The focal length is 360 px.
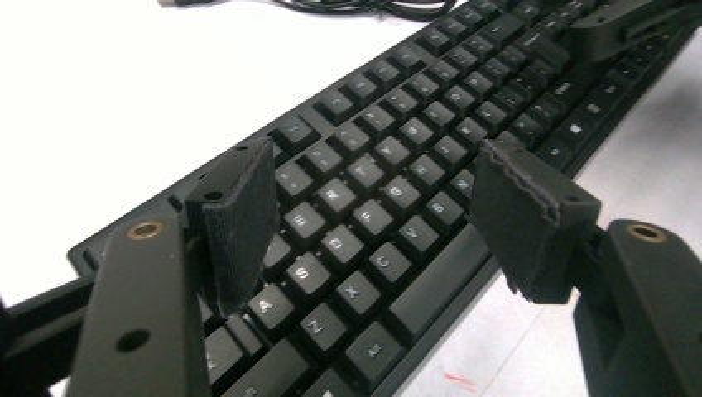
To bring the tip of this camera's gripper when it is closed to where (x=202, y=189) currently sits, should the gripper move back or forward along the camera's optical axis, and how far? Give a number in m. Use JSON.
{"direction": "back", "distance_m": 0.027}

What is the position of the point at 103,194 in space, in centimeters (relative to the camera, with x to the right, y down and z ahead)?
(-12.1, -0.2, 17.4)

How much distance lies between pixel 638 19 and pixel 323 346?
0.672 ft

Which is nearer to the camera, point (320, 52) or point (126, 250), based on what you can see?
point (126, 250)

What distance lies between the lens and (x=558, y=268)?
3.16 inches

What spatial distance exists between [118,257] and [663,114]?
31.3 centimetres

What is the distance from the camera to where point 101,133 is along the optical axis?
19.1 centimetres

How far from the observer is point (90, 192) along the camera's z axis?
0.569ft

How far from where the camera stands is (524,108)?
8.16 inches

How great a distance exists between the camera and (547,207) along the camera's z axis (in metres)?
0.078

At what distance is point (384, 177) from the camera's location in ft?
0.563

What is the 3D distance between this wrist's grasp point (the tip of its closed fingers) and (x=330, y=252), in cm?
5.2

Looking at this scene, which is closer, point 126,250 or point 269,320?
point 126,250

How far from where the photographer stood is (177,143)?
193mm

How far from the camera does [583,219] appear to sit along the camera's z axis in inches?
2.96

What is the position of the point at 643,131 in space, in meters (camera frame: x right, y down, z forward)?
(0.188, -0.043, 0.229)

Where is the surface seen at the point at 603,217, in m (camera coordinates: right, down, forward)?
(0.137, 0.010, 0.194)

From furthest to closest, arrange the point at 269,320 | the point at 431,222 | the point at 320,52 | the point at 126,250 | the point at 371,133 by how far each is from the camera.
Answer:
the point at 320,52
the point at 371,133
the point at 431,222
the point at 269,320
the point at 126,250

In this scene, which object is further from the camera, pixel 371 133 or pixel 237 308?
pixel 371 133

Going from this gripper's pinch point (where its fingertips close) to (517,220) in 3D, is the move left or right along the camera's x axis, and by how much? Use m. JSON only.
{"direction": "right", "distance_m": 0.036}

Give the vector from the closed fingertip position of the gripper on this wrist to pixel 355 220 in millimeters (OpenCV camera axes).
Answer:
(-3, 14, 51)

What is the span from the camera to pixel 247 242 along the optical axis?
0.088m

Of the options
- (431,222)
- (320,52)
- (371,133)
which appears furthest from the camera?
(320,52)

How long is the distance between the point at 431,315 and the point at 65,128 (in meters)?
0.209

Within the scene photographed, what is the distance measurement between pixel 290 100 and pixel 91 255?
0.129 meters

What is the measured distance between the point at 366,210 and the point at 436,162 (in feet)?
0.157

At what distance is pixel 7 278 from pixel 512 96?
261mm
